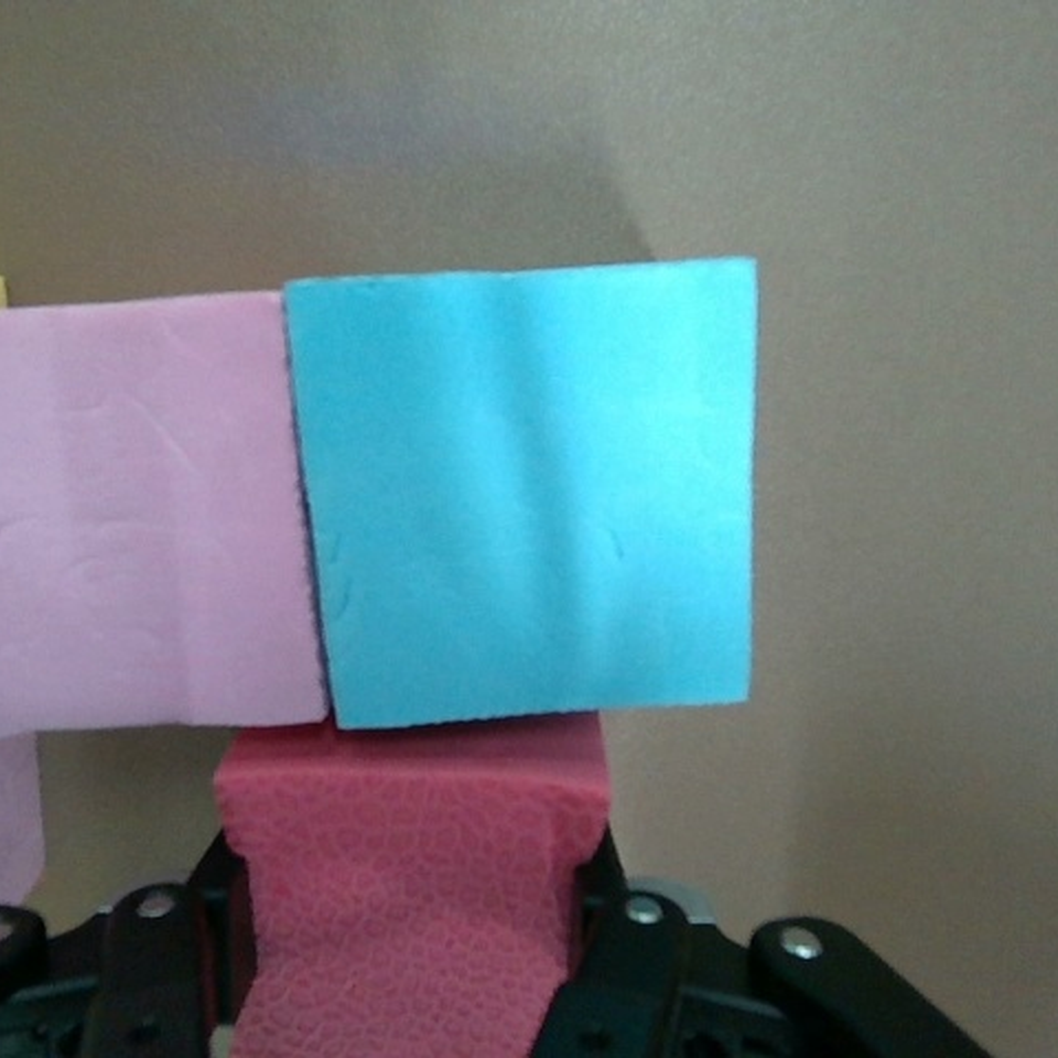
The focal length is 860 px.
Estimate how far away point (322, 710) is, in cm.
12.0
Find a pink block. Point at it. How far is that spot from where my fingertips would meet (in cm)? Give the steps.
Where the fingertips would meet: at (422, 861), depth ≈ 16.4 cm
Pink block: at (413, 858), depth ≈ 12.8 cm
Forward = object depth − fingertip depth = 12.8 − 16.4 = -3.6 cm
Right of the fingertips ≈ 0.1 cm
Down from the fingertips ≈ -1.4 cm
Distance = √(forward² + right² + down²) = √((-3.6)² + 0.1² + (-1.4)²) = 3.9 cm
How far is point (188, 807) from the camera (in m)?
0.189
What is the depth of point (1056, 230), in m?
0.158
